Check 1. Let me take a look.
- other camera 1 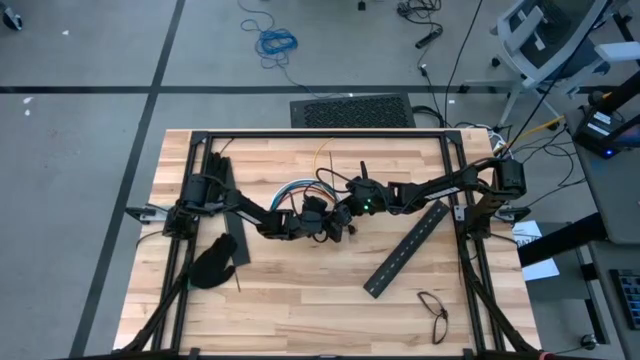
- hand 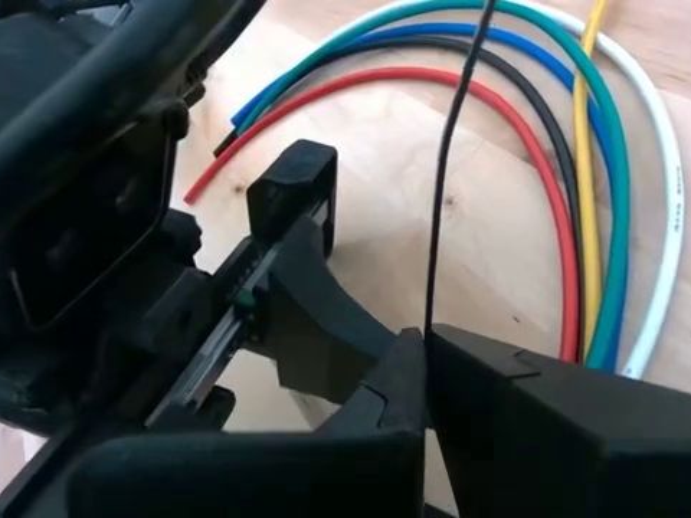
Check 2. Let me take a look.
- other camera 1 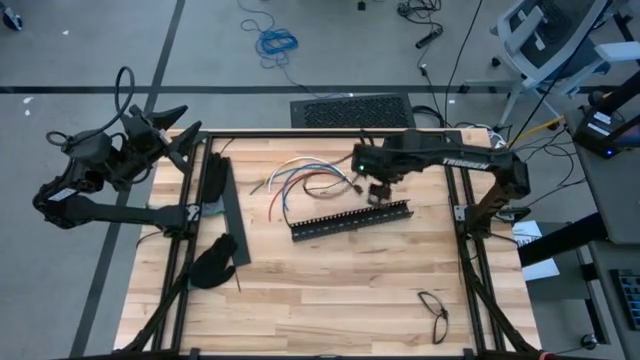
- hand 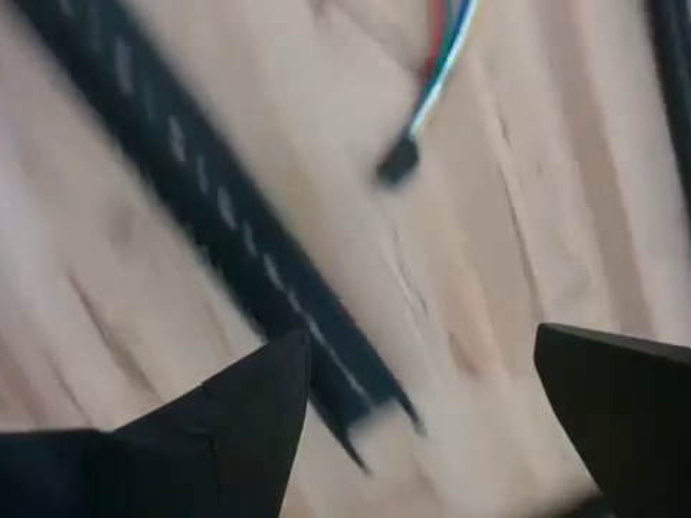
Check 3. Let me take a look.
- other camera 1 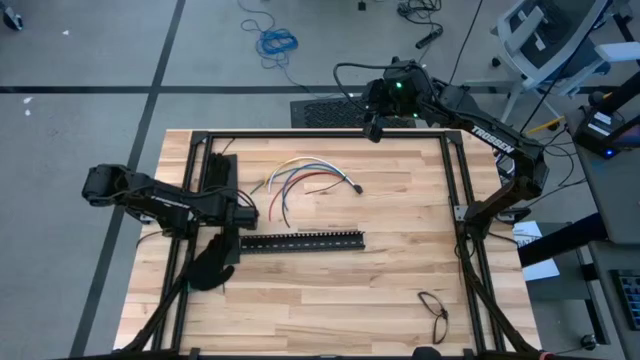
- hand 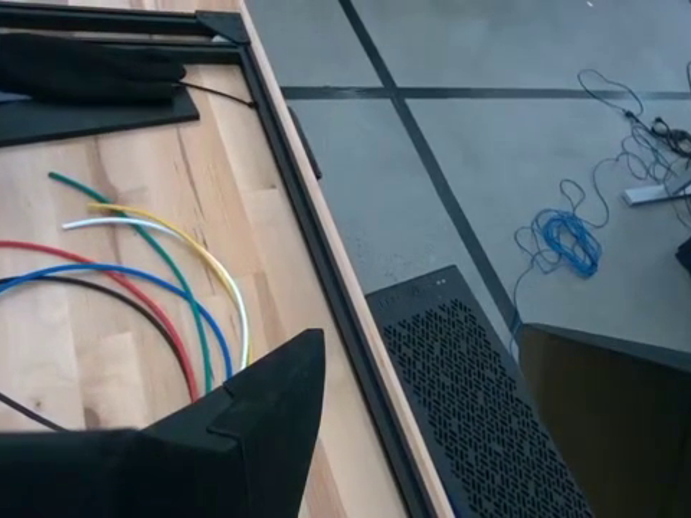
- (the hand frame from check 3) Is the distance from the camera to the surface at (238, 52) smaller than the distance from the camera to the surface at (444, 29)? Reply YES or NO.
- YES
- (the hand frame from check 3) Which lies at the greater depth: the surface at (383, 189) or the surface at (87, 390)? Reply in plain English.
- Depth comparison of the surface at (383, 189) and the surface at (87, 390): the farther is the surface at (383, 189).
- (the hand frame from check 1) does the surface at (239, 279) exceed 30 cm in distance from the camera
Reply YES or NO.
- NO
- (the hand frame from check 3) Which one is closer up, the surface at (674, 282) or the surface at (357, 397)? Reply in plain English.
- Between the surface at (674, 282) and the surface at (357, 397), the one that comes first in depth is the surface at (357, 397).
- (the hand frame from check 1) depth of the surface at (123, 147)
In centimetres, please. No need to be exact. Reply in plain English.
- The surface at (123, 147) sits 10 cm from the camera.
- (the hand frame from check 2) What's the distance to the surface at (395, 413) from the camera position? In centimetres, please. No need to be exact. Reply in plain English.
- The distance from the camera to the surface at (395, 413) is 34 cm.
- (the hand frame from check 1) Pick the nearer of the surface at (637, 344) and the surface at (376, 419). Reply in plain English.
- Depth-wise, of the surface at (637, 344) and the surface at (376, 419), the nearer is the surface at (376, 419).
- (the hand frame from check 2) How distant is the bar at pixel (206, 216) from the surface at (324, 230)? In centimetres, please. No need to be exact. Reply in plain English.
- The actual distance between the surface at (324, 230) and the bar at pixel (206, 216) is close to 8 cm.
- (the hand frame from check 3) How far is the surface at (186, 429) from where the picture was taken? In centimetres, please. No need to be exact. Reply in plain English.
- The distance from the camera to the surface at (186, 429) is 6 cm.
